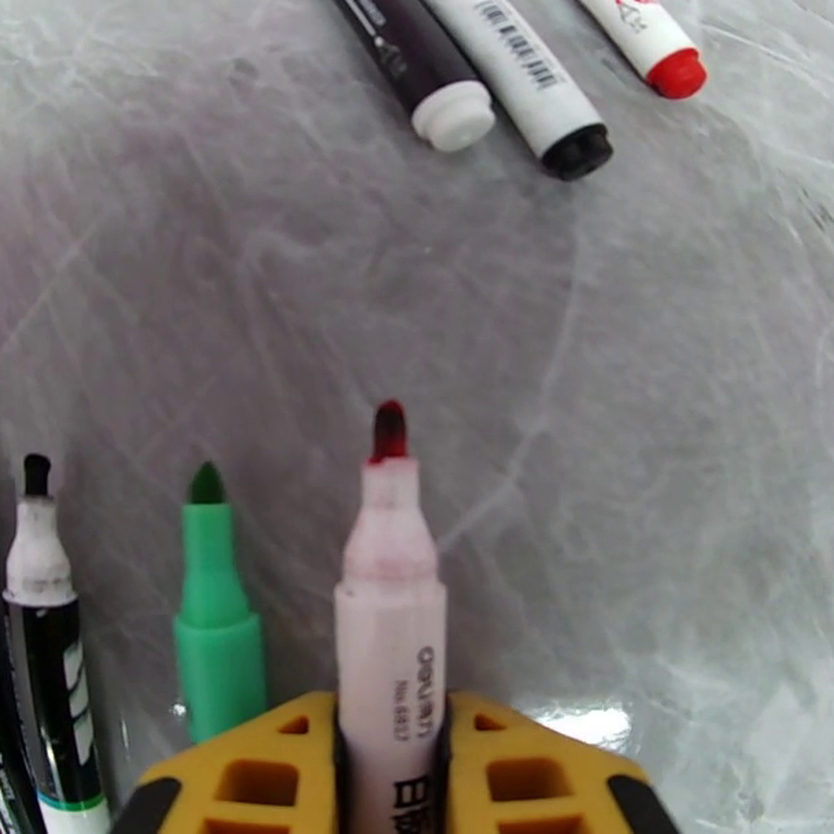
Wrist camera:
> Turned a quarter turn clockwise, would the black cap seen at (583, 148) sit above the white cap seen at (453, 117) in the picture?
no
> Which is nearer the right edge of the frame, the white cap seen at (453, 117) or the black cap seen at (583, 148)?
the black cap
